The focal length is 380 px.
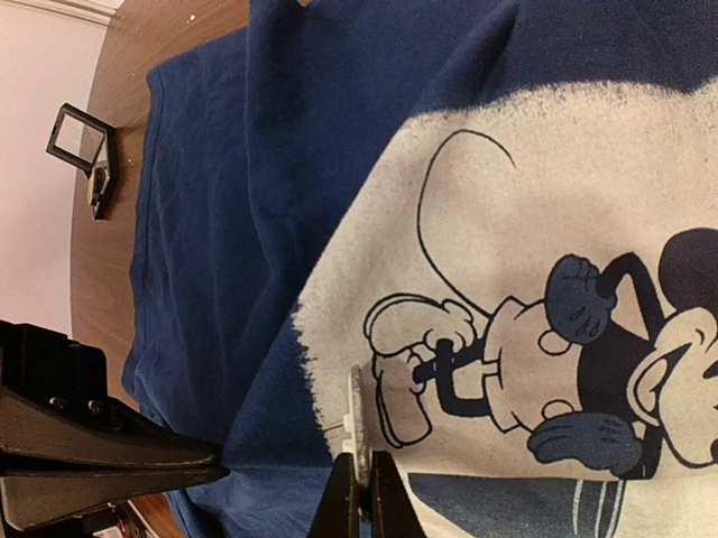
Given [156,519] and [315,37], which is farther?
[156,519]

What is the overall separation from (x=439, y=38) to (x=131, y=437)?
0.553ft

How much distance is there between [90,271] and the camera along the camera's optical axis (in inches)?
15.04

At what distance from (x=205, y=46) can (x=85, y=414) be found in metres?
0.237

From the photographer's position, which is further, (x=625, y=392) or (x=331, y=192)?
(x=331, y=192)

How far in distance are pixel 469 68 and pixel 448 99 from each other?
0.012 metres

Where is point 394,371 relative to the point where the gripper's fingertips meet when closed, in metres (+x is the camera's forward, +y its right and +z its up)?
(0.026, 0.008, 0.021)

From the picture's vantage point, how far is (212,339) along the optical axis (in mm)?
199

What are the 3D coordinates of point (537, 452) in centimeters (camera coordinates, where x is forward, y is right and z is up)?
(9.8, 5.3, -5.7)

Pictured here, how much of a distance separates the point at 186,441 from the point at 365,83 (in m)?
0.145

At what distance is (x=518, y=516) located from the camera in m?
0.103

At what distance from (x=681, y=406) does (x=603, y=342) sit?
0.032 metres

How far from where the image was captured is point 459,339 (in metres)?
0.109

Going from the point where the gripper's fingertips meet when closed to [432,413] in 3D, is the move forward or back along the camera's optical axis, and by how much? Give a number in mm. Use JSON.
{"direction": "forward", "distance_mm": 21}

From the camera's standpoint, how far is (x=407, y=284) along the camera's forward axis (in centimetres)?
11.5

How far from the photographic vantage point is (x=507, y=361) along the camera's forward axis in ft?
0.337

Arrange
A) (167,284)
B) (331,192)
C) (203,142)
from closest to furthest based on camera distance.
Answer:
(331,192) → (203,142) → (167,284)

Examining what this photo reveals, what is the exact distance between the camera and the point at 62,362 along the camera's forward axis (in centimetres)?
12.5

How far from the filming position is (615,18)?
7.5cm

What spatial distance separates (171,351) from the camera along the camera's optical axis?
229 mm

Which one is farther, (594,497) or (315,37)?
(315,37)

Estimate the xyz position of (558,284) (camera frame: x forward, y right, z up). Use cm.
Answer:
(9.5, 5.3, -0.5)

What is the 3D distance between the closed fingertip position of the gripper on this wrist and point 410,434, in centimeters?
2.8

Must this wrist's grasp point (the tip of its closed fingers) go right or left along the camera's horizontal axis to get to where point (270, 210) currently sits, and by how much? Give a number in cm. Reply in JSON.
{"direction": "left", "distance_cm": 4.2}

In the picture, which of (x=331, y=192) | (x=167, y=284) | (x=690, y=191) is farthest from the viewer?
(x=167, y=284)

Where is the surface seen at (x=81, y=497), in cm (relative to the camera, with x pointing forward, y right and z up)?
(7.7, -8.4, -6.9)

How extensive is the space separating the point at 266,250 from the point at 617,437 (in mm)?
150
